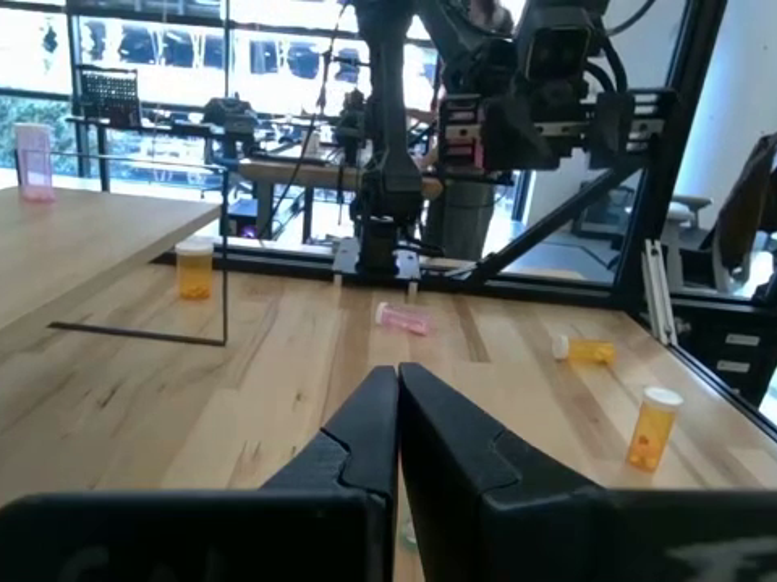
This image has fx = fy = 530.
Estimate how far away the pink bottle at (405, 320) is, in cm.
63.6
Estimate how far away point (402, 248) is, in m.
0.77
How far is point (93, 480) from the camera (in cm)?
34.2
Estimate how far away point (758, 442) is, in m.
0.46
